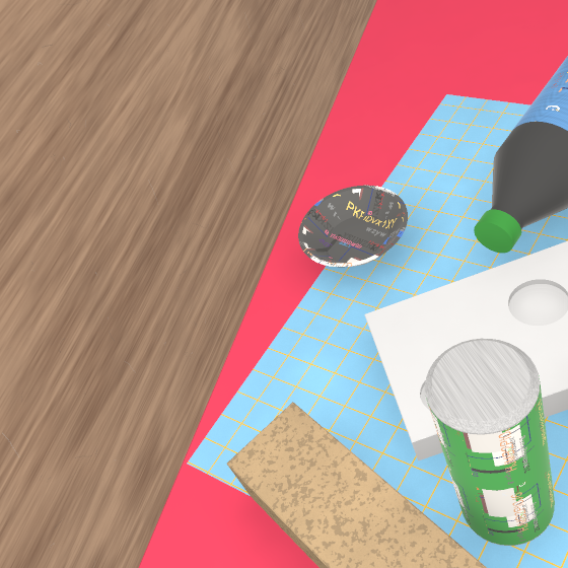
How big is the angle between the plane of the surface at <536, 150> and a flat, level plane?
27°
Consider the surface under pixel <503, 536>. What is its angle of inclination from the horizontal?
90°
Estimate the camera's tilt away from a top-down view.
45°
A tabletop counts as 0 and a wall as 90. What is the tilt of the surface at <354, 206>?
47°
